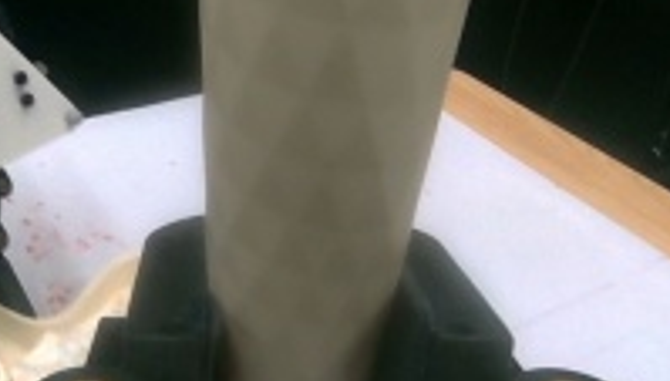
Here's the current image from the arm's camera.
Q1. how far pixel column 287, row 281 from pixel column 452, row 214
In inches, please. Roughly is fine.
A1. 15 inches

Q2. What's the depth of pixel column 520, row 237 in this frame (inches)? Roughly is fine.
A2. 17 inches

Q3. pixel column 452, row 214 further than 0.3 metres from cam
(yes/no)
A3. yes

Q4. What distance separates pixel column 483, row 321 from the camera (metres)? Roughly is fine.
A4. 0.08 metres

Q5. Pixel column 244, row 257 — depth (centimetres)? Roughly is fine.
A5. 8 centimetres

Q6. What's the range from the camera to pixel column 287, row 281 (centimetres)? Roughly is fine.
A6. 8 centimetres

